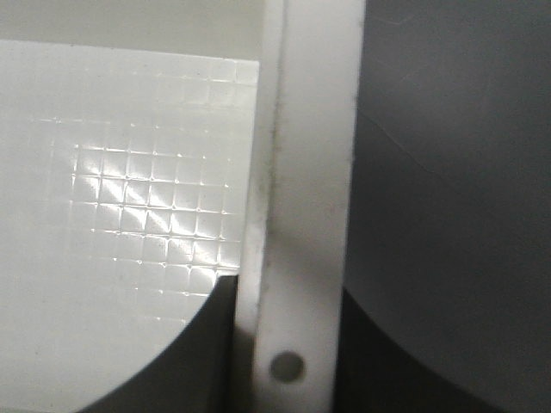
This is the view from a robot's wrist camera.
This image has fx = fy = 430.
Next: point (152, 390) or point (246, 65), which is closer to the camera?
In the depth comparison of point (152, 390) and point (246, 65), the closer one is point (152, 390).
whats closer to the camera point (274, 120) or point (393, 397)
Weighing point (274, 120) against point (393, 397) for camera distance, the nearer is point (393, 397).
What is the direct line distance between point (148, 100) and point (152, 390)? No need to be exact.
The segment joining point (148, 100) and point (152, 390) has a length of 25 cm.
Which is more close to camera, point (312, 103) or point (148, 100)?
Looking at point (312, 103) and point (148, 100), the camera sits closer to point (312, 103).
